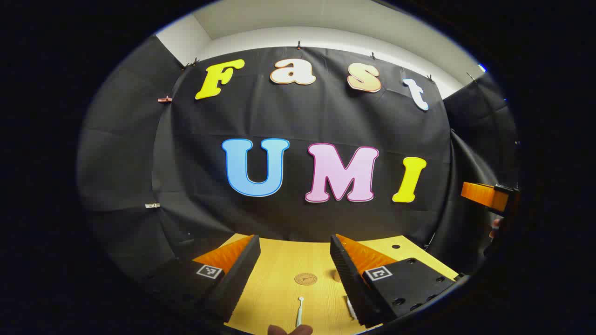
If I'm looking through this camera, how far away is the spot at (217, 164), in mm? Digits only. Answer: 679
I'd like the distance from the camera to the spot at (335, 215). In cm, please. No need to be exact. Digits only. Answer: 72
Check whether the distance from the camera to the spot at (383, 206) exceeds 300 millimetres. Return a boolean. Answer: true
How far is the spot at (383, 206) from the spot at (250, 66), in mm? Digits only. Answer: 1210
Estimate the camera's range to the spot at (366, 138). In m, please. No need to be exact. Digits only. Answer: 0.68
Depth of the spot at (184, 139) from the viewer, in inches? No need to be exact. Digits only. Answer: 26
